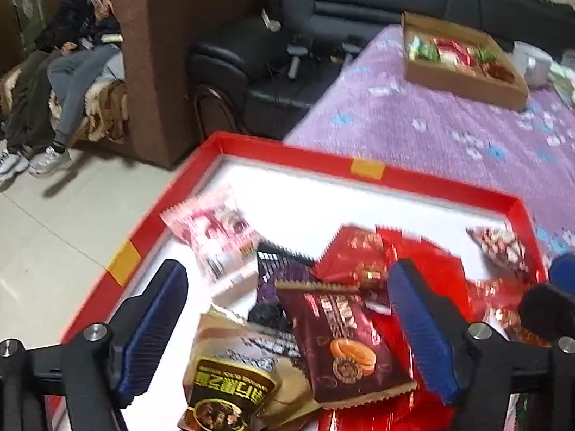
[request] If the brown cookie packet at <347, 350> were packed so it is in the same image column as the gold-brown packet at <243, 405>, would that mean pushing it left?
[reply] yes
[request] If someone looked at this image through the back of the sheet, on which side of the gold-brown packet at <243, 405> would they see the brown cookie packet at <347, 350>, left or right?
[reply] left
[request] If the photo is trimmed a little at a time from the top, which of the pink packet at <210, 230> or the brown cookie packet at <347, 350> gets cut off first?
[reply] the pink packet
